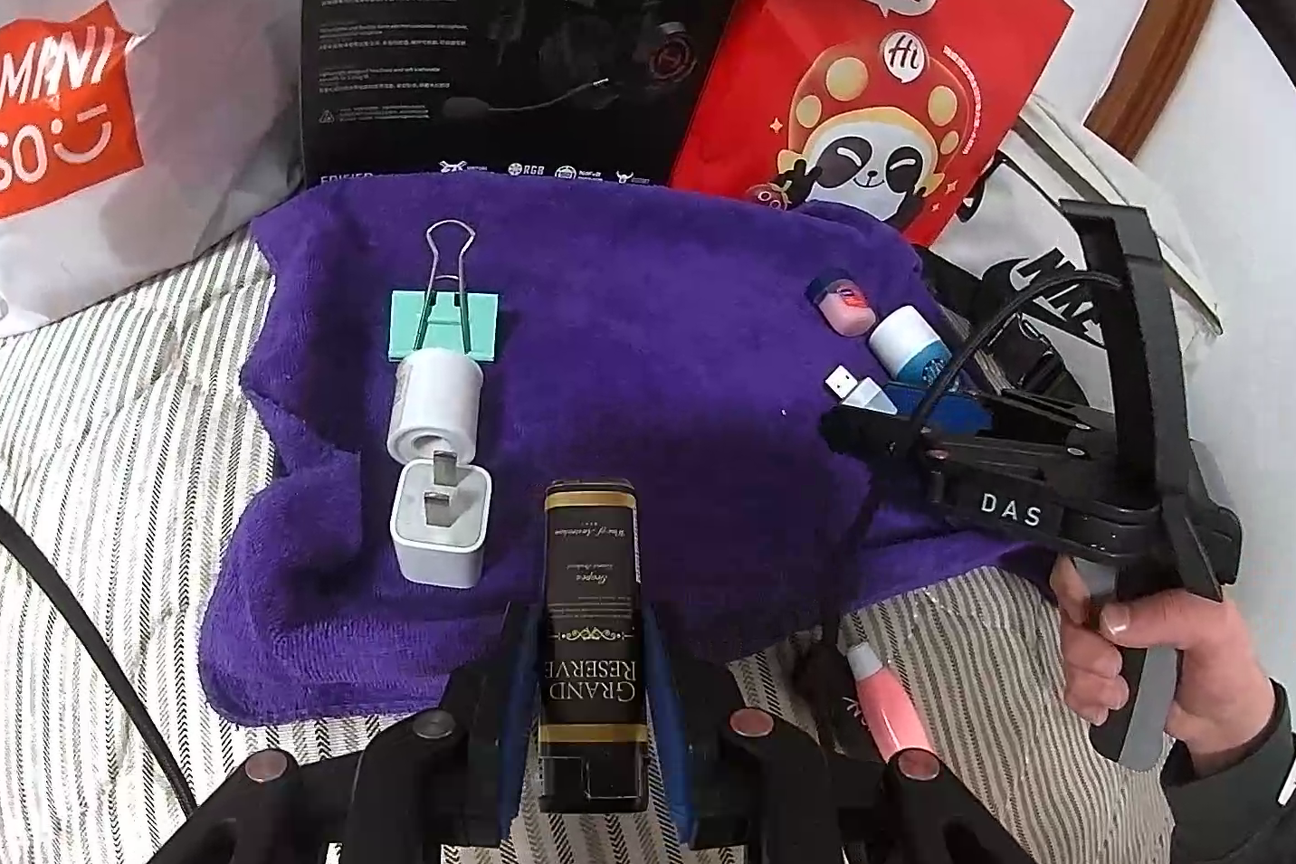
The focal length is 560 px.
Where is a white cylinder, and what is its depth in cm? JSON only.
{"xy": [440, 384], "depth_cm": 16.9}
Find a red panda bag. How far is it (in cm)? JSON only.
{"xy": [887, 42], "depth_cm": 20.5}
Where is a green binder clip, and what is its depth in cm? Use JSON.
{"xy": [444, 319], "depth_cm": 20.0}
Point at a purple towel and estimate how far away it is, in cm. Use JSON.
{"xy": [666, 352], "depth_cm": 23.7}
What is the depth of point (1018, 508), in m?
0.131
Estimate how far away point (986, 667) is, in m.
0.195
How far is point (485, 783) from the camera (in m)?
0.068
